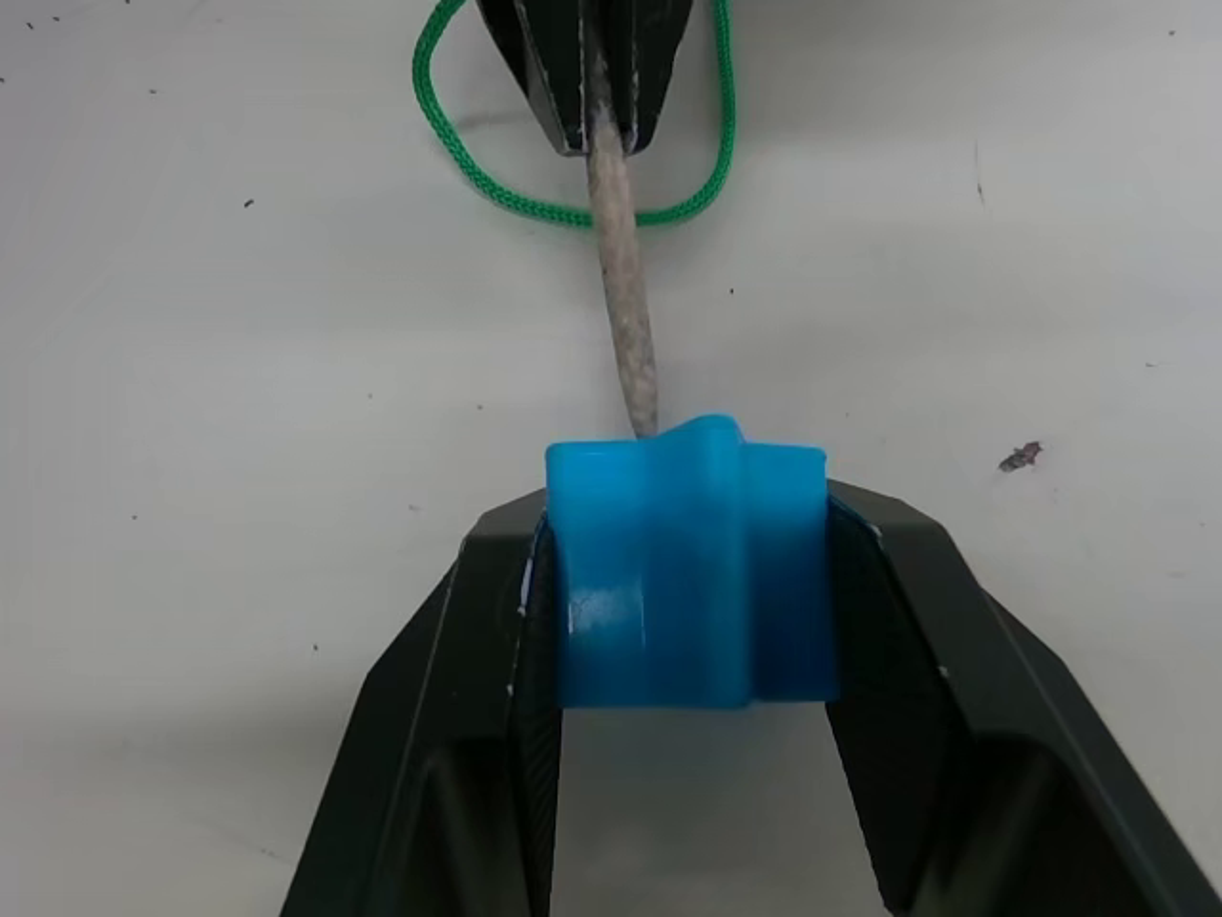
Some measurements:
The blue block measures 2.8 cm across.
